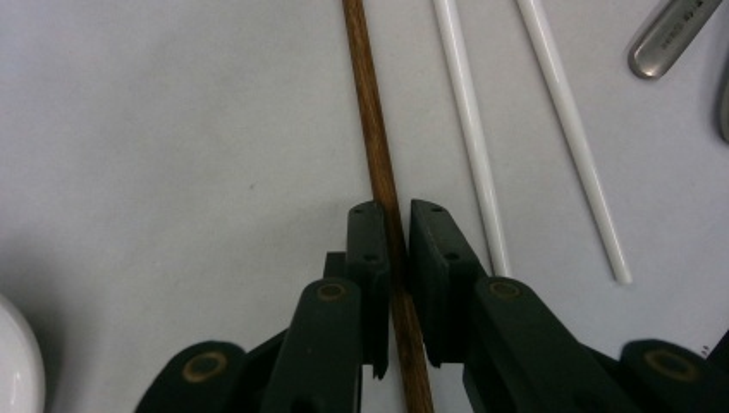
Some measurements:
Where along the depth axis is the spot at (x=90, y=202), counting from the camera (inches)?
4.1
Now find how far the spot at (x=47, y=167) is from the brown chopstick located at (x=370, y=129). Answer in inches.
3.6
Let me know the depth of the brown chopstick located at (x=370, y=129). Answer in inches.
4.3
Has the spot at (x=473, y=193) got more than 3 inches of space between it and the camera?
Yep
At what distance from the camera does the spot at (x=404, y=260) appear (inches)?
3.7
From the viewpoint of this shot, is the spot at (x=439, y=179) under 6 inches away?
Yep
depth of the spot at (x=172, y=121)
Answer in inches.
4.2
